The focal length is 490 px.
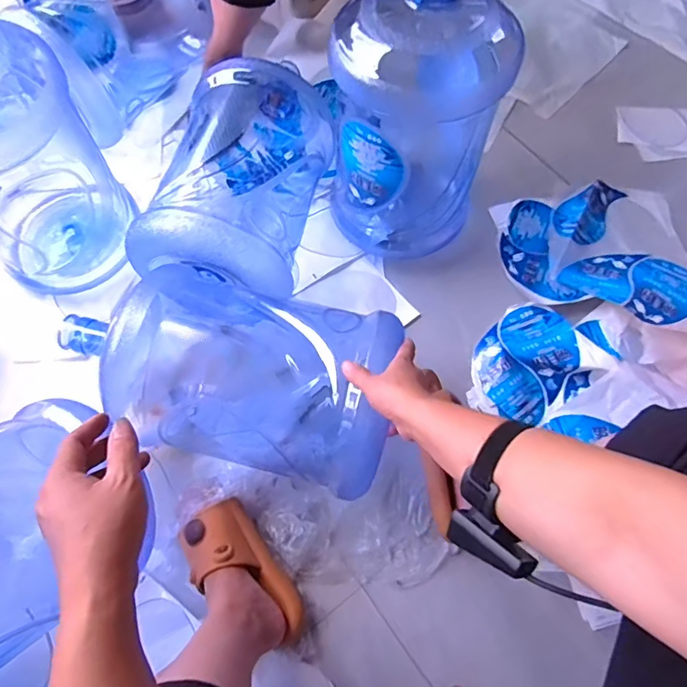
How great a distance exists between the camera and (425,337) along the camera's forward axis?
90.0 cm

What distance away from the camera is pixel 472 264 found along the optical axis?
95.9 centimetres

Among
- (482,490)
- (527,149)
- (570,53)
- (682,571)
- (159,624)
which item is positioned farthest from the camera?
(570,53)

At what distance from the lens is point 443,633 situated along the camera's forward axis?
714 millimetres

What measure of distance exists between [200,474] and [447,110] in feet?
2.34

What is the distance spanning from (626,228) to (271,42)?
0.86 metres

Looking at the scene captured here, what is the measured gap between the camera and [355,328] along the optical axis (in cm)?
63.6

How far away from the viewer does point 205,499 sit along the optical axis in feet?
2.24

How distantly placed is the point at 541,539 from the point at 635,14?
1.40 m

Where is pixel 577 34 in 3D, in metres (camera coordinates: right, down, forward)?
(0.566, -0.754, 1.216)

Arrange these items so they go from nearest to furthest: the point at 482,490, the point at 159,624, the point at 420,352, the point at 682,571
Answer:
the point at 682,571, the point at 482,490, the point at 159,624, the point at 420,352

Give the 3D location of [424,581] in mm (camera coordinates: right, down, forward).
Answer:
(118, 350, 737)

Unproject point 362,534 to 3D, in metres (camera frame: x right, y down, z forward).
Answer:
(0.027, 0.286, 0.747)

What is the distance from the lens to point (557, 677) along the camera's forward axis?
2.241ft

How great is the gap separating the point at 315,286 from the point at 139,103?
50.4 centimetres

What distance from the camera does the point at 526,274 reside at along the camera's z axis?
94.4cm

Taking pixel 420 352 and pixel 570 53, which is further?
pixel 570 53

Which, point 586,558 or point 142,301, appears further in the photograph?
point 142,301

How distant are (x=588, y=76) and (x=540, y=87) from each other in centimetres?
16.4

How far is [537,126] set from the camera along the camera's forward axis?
107.4 cm

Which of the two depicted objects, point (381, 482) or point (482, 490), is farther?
point (381, 482)

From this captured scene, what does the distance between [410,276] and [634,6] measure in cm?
96.0

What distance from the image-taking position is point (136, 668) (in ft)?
0.91
